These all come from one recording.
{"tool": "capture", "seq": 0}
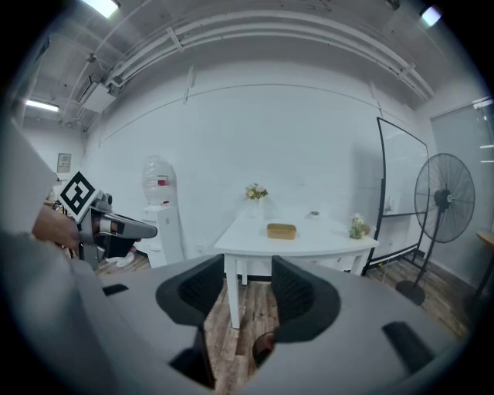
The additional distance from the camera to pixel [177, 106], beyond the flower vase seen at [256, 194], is 170 mm.
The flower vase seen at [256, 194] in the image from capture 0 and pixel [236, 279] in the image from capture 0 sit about 599 mm from each other.
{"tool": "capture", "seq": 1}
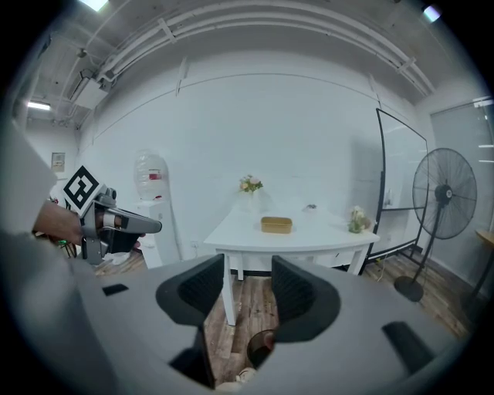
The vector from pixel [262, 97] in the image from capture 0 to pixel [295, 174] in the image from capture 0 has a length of 869 mm.
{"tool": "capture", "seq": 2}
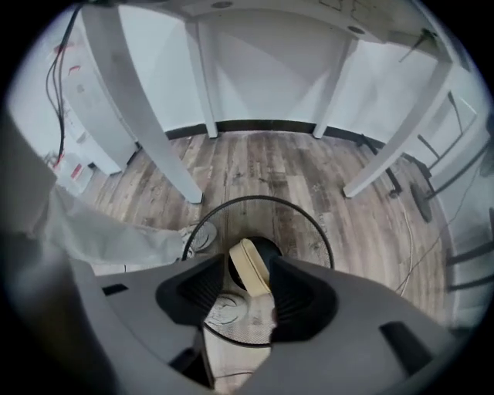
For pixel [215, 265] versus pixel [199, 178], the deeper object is pixel [199, 178].
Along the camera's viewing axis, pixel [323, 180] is 547 mm out.
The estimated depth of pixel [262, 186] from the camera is 536 mm.
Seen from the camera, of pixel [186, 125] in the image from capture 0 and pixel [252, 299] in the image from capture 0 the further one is pixel [186, 125] in the image from capture 0.
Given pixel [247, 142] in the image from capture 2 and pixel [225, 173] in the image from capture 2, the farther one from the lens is pixel [247, 142] in the image from capture 2.
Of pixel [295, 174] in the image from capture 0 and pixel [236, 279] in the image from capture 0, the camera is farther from pixel [295, 174] in the image from capture 0.
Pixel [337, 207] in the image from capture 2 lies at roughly 470 mm from the camera.
